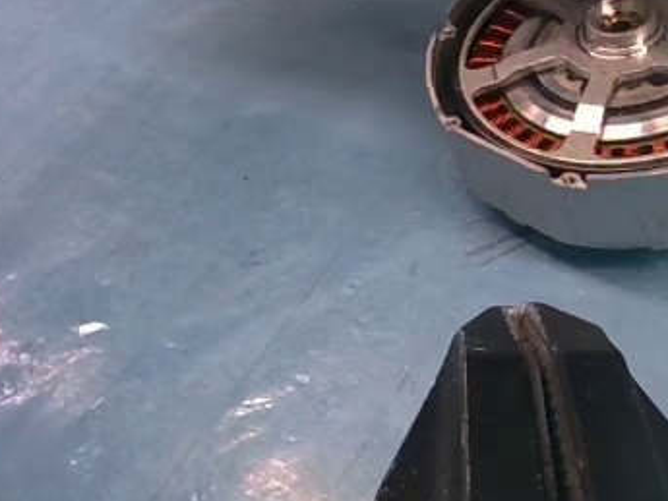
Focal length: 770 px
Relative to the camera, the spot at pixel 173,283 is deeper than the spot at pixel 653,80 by four centimetres.
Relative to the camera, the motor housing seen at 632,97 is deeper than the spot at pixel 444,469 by ten centimetres.
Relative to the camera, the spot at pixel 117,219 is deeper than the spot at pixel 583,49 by six centimetres.
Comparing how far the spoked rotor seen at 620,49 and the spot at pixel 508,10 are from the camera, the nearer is the spoked rotor seen at 620,49.
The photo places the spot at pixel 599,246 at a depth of seventeen centimetres.
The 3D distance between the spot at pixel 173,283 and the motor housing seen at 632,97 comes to twelve centimetres.
